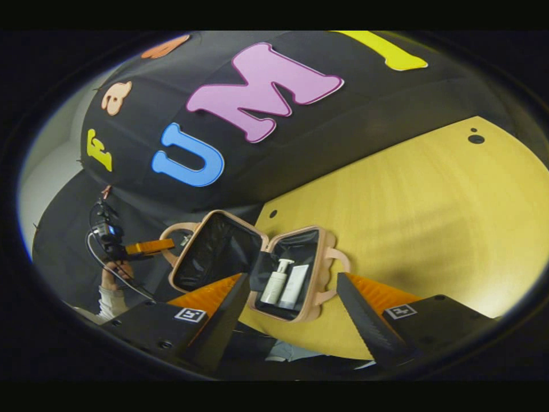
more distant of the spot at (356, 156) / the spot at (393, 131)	The spot at (356, 156).
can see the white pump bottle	YES.
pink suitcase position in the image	(314, 303)
